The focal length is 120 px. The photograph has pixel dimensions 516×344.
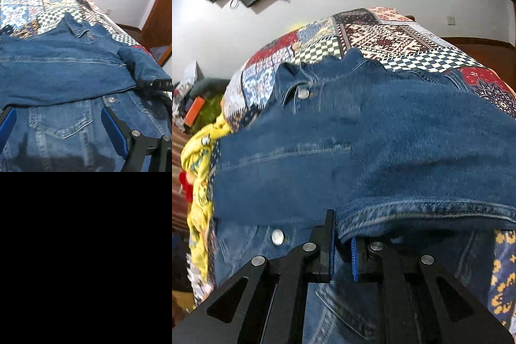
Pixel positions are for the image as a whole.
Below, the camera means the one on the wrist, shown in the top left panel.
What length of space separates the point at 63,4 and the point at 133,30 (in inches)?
80.45

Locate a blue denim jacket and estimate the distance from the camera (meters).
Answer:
(58, 71), 0.253 meters

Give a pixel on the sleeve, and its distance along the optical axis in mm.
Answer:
(140, 63), 304 mm

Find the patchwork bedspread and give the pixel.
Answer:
(27, 9)

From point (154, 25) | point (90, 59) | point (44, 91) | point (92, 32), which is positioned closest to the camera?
point (44, 91)

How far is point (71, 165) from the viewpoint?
0.14 meters

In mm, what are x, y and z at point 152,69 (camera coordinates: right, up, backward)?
(182, 40, -288)

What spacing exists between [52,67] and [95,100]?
114 millimetres

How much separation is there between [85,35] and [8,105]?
279mm

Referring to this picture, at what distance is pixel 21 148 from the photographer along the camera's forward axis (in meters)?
0.15

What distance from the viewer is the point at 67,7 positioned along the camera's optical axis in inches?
17.48

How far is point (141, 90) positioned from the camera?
0.31 m

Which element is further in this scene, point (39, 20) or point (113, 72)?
point (39, 20)

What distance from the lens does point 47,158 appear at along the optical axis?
0.14 metres

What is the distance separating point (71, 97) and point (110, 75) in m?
0.12

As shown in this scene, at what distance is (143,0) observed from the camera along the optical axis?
1517 mm

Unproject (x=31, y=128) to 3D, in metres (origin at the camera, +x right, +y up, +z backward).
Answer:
(-0.084, -0.072, -0.172)

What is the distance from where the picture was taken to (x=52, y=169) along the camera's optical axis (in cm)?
13.3

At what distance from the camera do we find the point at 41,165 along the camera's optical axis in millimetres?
134

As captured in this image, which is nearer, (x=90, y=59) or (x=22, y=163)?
(x=22, y=163)
